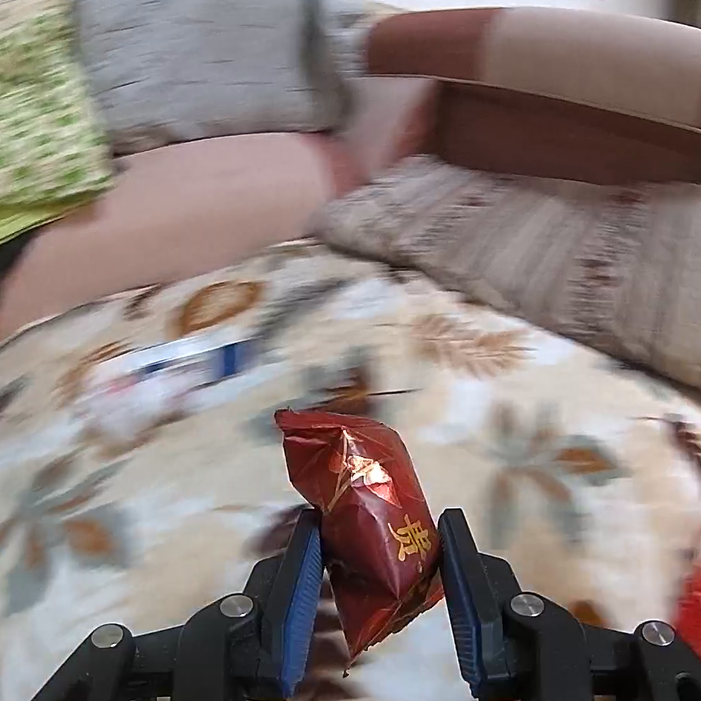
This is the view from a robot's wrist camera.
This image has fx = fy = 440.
With the camera turning rightward, would whatever is at the centre of the current view leave the shot earlier or later than the grey quilted cover seen at column 185, row 57?

Later

Which half of the photo would you search to find the part of the grey quilted cover seen at column 185, row 57, left or right?

Left

